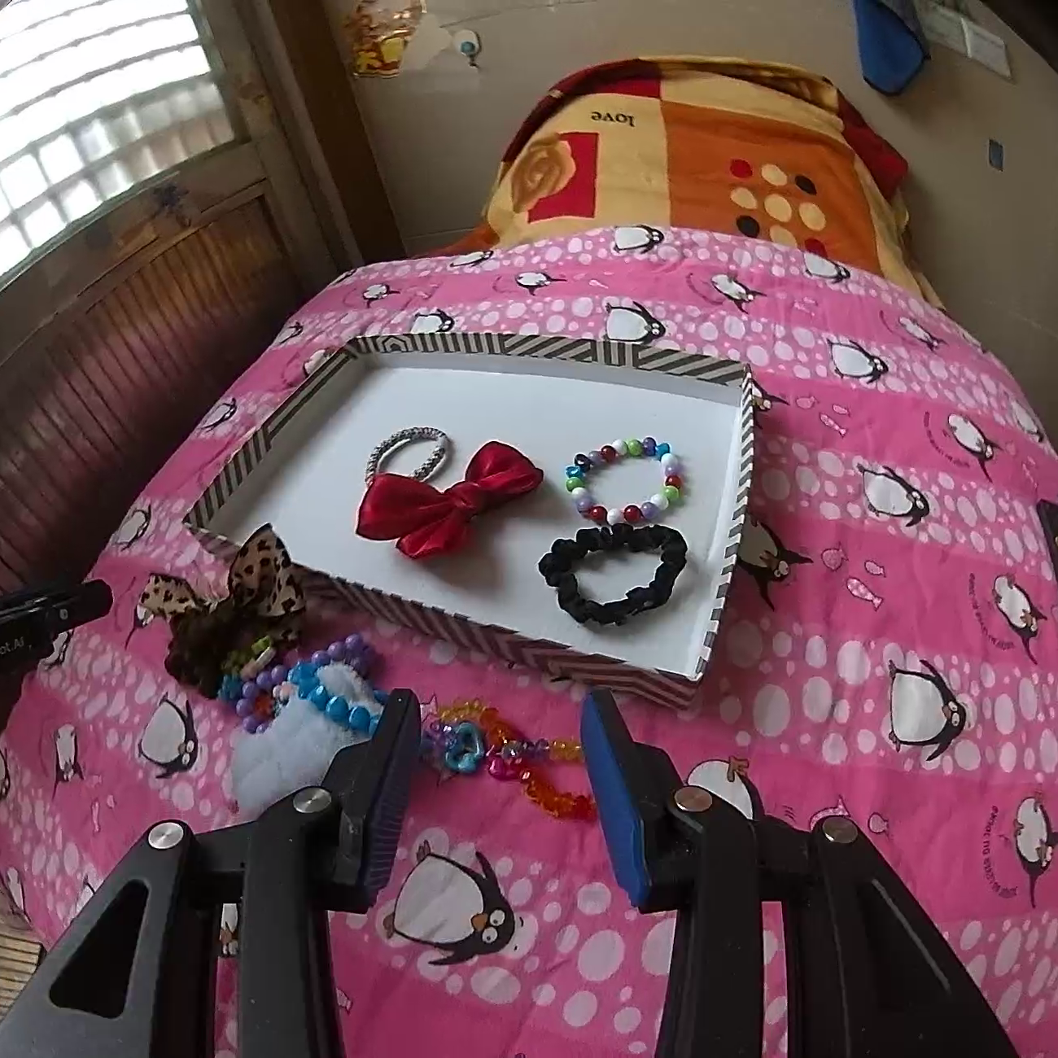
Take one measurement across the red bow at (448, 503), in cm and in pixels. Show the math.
Physical size: about 10.7 cm
Endpoints: (356, 529), (542, 477)
Apparent size = sqrt((542 - 356)^2 + (529 - 477)^2) = 193 px
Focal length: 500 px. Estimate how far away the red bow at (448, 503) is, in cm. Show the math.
Depth = focal length * physical size / apparent size = 500 * 10.7 / 193 = 27.7 cm
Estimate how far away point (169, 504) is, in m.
0.374
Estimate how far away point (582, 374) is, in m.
0.346
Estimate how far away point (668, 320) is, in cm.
36.8
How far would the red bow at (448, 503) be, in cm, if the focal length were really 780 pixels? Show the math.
Depth = focal length * physical size / apparent size = 780 * 10.7 / 193 = 43.2 cm
